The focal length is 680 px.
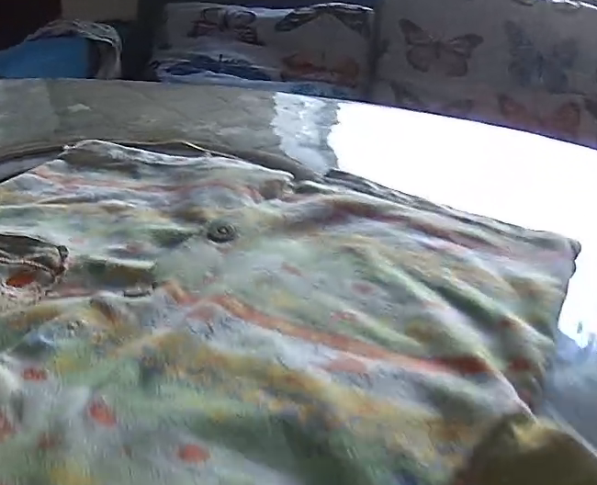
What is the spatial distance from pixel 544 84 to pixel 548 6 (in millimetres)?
219

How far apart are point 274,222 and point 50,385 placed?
0.570 feet

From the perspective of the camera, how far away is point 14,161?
0.466 meters

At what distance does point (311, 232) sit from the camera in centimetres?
35.7

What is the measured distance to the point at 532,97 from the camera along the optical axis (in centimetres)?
169.7

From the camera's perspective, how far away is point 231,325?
0.261 m

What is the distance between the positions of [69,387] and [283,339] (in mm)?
82

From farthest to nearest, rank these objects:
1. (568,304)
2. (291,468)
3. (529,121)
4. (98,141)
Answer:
1. (529,121)
2. (98,141)
3. (568,304)
4. (291,468)

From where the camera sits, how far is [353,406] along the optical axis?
21.6 cm

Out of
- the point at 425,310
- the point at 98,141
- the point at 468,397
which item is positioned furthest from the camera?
the point at 98,141

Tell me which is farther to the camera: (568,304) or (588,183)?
(588,183)

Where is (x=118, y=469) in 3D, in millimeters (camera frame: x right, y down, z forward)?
(-52, 65, 184)

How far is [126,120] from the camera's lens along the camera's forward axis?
1.814ft

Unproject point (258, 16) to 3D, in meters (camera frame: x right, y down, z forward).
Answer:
(-0.098, -0.647, 1.867)

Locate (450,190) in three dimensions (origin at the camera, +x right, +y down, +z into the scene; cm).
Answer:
(9.9, -3.7, 44.3)

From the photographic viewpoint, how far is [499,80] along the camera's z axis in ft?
5.613

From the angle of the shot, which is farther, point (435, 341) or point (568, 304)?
point (568, 304)

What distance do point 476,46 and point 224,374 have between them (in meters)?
1.672

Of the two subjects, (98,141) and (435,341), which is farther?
(98,141)

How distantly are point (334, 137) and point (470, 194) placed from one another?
131 mm

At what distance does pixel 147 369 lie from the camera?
23.1 centimetres

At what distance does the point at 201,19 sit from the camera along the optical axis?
1904mm

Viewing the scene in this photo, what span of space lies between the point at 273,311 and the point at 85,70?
165.9 centimetres
